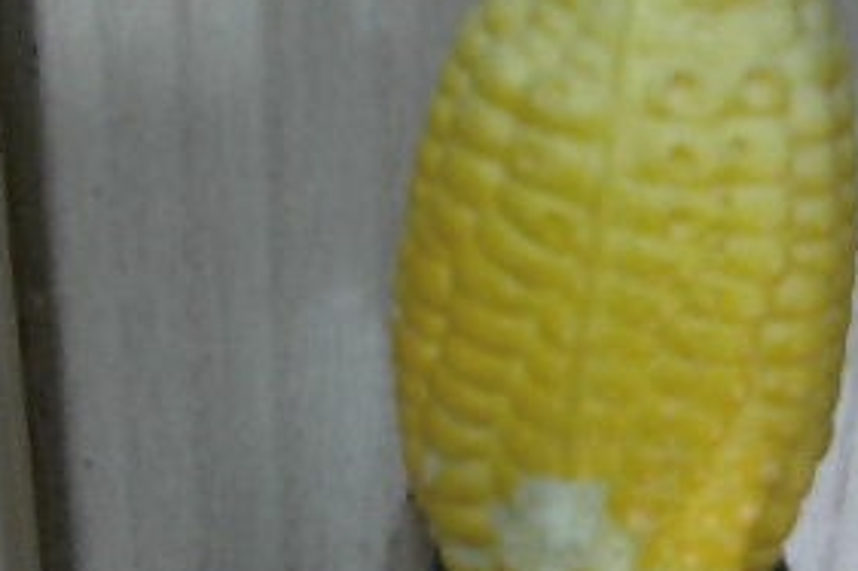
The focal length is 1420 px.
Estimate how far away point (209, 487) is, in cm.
17.5
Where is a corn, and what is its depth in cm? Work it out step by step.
Pixel: (633, 230)
Edges: (412, 196), (853, 264)
Size in pixels = √((853 − 412)² + (264 − 196)²) = 446 px
Real size ≈ 3.8 cm
Depth = focal length × real size / size in pixels = 1420 × 3.8 / 446 = 12.1 cm
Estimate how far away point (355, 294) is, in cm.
16.9
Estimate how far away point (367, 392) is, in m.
0.174
